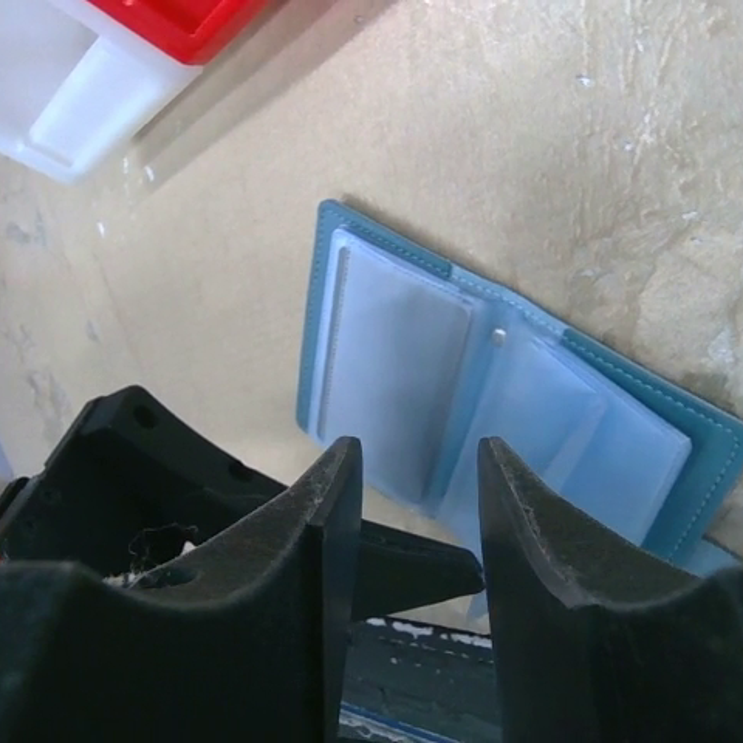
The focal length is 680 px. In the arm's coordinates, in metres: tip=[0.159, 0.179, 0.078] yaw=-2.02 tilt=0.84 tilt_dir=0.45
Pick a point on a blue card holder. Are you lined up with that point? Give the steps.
Blue card holder: at (443, 364)
Spot straight below the gripper: (564, 368)
Gap right in the image ≈ -0.048 m
Gap up in the image ≈ -0.012 m
Image right, in the arm's axes = (cos(yaw), sin(yaw)) = (cos(-2.02), sin(-2.02)) = (-0.434, -0.901)
Image up, in the arm's axes = (-sin(yaw), cos(yaw)) = (0.901, -0.434)
Move = gap right × image right + gap up × image up = -0.048 × (-0.434, -0.901) + (-0.012) × (0.901, -0.434) = (0.010, 0.048) m
Target = tip + move = (0.159, 0.179) + (0.010, 0.048) = (0.169, 0.227) m
Length of the move = √(0.010² + 0.048²) = 0.049 m
Lined up (within 0.02 m)? 0.049 ≥ 0.02, so no
